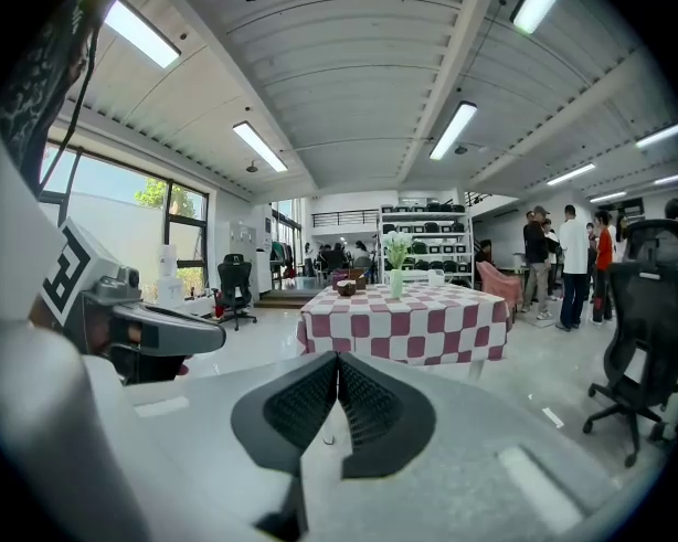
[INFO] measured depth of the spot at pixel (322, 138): 219.6cm.
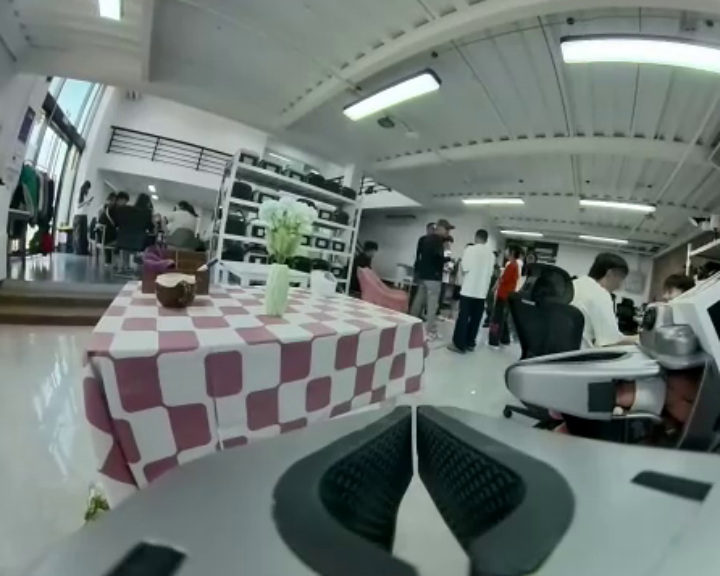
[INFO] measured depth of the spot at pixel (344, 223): 396.4cm.
